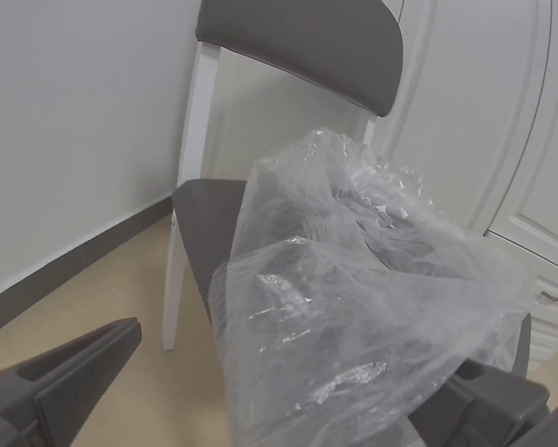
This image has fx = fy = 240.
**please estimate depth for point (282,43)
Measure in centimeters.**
25.8 centimeters

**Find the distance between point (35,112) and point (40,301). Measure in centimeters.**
46.8 centimeters

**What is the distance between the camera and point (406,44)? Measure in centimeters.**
41.1 centimeters

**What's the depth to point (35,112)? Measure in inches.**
11.7 inches

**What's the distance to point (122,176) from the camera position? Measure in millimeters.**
631 millimeters

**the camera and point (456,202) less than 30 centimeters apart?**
No

